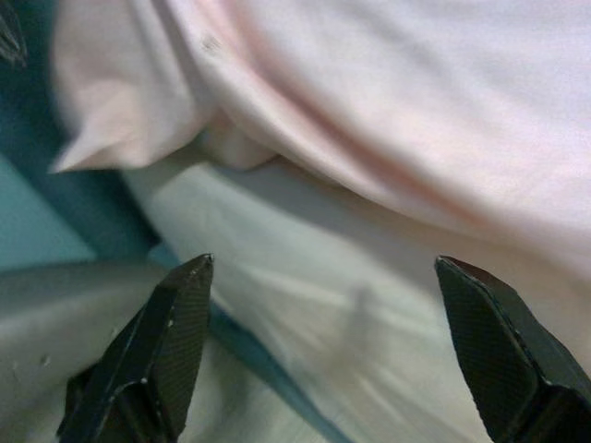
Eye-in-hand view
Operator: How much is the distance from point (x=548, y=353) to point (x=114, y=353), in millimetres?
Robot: About 85 millimetres.
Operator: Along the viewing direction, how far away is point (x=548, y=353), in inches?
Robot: About 2.7 inches.
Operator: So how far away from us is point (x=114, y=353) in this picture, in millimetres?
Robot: About 69 millimetres.
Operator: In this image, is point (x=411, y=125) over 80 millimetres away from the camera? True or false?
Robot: True.
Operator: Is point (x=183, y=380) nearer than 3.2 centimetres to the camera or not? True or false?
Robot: False.
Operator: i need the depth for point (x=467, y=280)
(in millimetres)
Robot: About 91 millimetres.
